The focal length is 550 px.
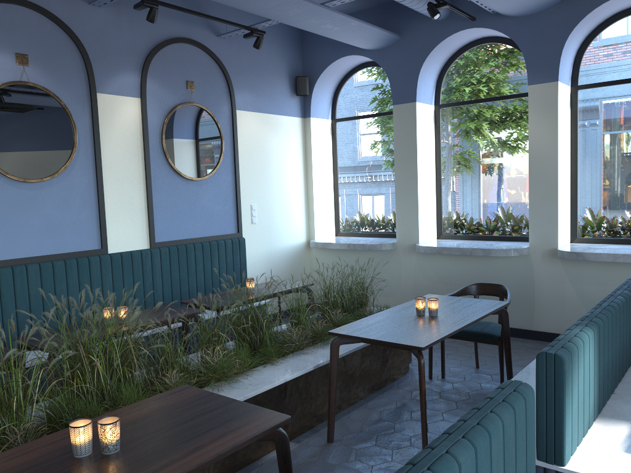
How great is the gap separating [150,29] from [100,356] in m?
3.80

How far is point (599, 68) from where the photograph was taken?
5681 mm

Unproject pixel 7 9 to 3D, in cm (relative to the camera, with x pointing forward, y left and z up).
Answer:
(453, 255, 188)

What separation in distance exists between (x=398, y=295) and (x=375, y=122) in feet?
7.79

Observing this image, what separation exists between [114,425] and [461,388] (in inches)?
128

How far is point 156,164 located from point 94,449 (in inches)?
160

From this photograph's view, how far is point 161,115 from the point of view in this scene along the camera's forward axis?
5728 mm

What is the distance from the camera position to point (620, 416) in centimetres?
285

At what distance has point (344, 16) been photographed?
5613 mm

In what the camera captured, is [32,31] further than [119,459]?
Yes

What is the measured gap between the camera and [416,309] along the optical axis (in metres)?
3.98

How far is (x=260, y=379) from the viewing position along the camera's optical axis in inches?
140

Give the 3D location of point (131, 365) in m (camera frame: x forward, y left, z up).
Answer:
(3.32, 1.12, -0.78)

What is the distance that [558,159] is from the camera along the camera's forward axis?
18.2 ft

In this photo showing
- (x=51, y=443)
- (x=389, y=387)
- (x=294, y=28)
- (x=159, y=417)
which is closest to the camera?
(x=51, y=443)

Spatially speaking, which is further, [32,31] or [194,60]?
[194,60]

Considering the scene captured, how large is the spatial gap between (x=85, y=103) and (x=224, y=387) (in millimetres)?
3157

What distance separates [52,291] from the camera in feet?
15.7

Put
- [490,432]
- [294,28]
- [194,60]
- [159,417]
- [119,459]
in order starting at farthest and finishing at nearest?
[294,28], [194,60], [159,417], [119,459], [490,432]

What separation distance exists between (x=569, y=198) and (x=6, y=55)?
5585mm

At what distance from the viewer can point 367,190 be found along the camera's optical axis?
7594 millimetres

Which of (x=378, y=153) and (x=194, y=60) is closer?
(x=194, y=60)

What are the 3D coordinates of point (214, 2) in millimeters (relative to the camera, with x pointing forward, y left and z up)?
(6256, 1153, 2677)
